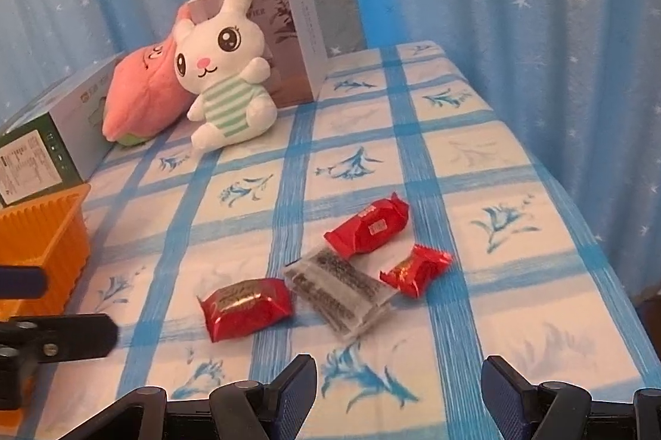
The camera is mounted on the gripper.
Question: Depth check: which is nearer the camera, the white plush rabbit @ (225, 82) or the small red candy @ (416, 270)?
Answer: small red candy

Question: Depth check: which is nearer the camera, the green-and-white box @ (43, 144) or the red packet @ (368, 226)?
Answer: red packet

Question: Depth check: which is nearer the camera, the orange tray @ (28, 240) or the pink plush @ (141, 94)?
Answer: orange tray

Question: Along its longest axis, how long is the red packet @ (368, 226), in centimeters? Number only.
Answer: 6.6

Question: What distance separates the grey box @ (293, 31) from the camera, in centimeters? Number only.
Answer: 49.2

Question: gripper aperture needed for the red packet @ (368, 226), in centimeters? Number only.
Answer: 3.1

